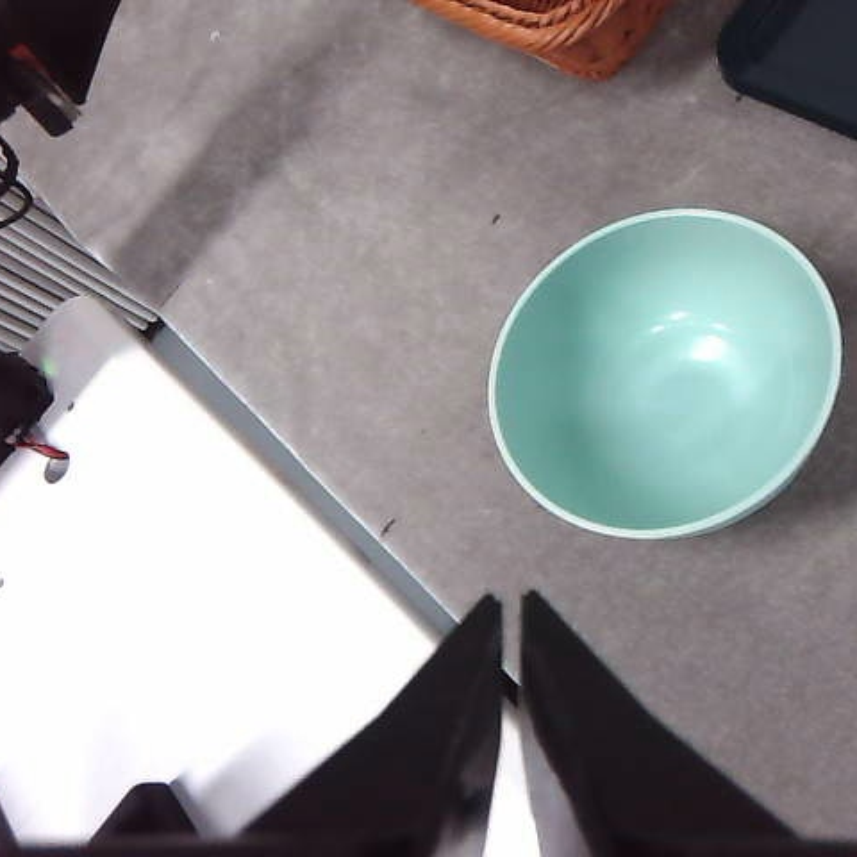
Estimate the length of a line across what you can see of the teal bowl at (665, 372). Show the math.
True span ≈ 12.1 cm
Edges: (490, 374), (841, 374)
Span in the image = 841 - 490 = 351 px
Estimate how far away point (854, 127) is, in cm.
32.6
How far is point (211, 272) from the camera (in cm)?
46.4
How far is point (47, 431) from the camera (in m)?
0.475
